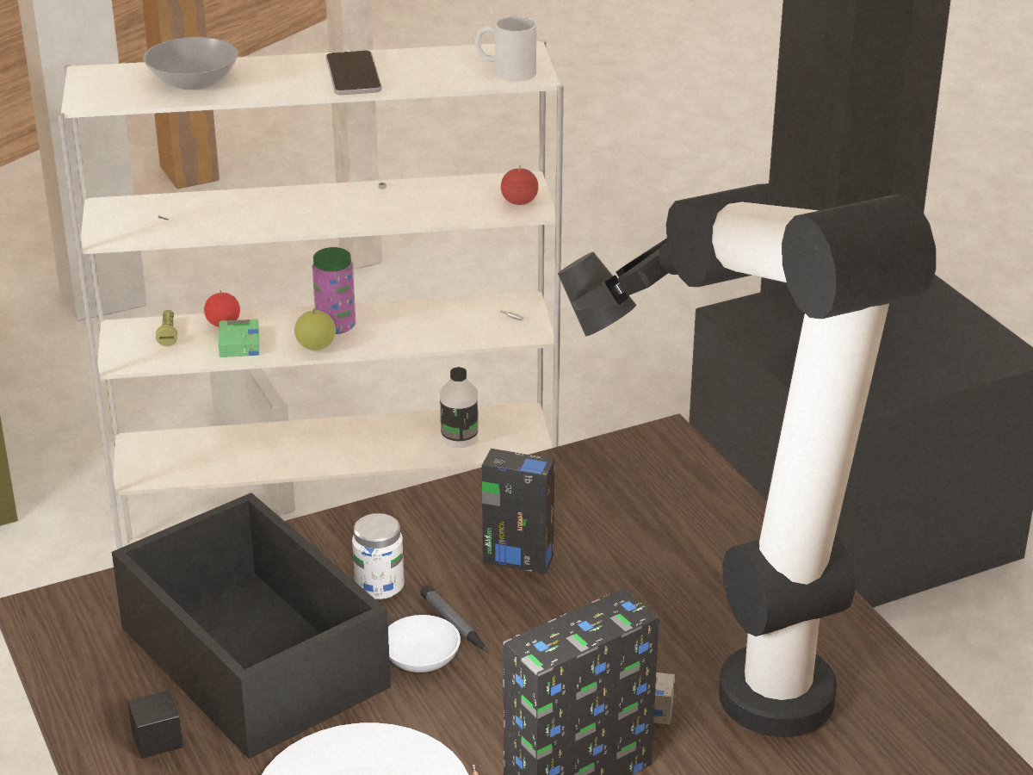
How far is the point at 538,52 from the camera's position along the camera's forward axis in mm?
3333

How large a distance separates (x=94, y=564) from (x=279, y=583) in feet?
4.489

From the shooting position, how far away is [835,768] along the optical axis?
88.35 inches

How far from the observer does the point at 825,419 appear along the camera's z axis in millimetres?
2034

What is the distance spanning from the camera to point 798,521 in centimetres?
213.2

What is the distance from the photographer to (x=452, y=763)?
222.2cm

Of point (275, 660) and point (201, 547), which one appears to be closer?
point (275, 660)

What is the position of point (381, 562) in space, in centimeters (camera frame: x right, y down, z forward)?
(-17.0, 22.1, 246.4)

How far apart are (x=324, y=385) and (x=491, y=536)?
1810mm

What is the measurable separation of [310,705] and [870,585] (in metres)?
1.598

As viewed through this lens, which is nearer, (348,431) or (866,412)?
(866,412)

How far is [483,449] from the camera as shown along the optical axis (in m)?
3.635

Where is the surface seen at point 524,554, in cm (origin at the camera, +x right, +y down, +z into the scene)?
(1.1, 21.6, 253.9)

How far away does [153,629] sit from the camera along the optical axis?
2363mm

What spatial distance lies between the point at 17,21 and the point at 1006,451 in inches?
112.80

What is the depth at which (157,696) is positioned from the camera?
2274mm

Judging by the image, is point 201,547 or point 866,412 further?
point 866,412

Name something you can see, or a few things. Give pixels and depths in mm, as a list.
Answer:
- cup (584,282): 2564 mm
- marker (452,616): 2449 mm
